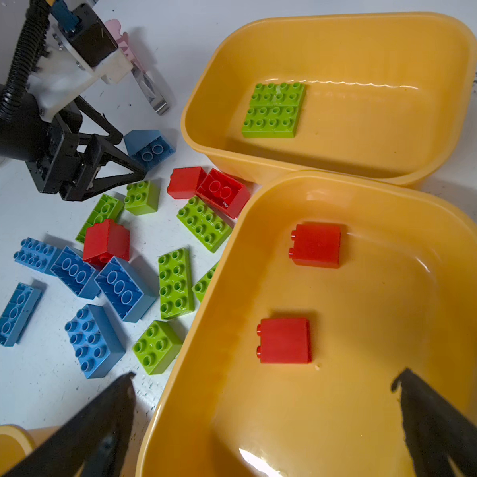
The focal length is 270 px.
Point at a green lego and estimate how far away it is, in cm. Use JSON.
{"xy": [156, 348], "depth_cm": 24.0}
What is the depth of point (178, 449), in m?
0.19
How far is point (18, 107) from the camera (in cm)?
21.7
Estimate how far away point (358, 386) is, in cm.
20.1
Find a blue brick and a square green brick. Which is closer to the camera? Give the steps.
Blue brick: at (98, 350), depth ≈ 25.8 cm
Square green brick: at (140, 201), depth ≈ 31.1 cm
Depths: 25.8 < 31.1
Closer to the camera: blue brick
